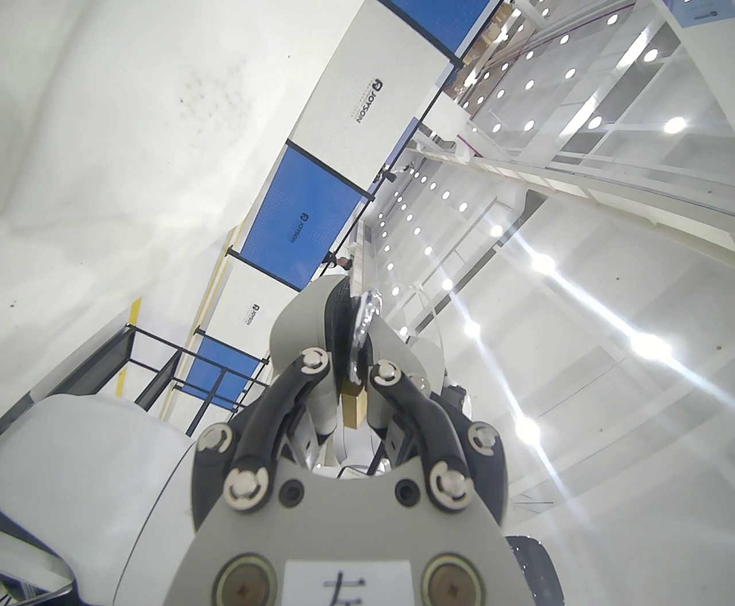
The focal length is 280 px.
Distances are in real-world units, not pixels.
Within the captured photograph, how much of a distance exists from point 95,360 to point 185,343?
9.454 feet

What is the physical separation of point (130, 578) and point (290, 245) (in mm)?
3551

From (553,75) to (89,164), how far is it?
11909 mm

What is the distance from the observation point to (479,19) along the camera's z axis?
2.173 metres

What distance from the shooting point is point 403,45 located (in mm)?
2333

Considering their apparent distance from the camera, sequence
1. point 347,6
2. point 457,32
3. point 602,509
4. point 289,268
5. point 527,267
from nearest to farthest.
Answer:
point 347,6 < point 457,32 < point 289,268 < point 602,509 < point 527,267

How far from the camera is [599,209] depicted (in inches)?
242.05

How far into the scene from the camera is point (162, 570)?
0.283 m

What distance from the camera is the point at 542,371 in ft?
21.951

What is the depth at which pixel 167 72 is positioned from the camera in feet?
0.527

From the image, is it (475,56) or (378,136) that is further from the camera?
(475,56)

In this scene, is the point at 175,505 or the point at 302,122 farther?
the point at 302,122

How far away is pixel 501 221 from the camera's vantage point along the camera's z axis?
8.503m

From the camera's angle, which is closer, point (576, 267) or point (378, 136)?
point (378, 136)

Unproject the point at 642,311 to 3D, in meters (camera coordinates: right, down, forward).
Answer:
(5.848, 0.168, 5.271)

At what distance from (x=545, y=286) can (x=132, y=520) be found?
8.517 meters

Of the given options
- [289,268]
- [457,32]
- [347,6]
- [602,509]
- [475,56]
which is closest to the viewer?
[347,6]

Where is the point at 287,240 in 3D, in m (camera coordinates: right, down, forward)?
(-0.905, -0.820, 3.565)

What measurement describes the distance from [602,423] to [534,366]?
1.801 metres

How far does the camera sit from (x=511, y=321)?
765.3cm

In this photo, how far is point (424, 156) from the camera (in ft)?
34.981

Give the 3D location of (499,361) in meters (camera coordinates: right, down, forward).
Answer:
(3.992, 1.614, 7.633)

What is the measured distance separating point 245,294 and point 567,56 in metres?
11.248
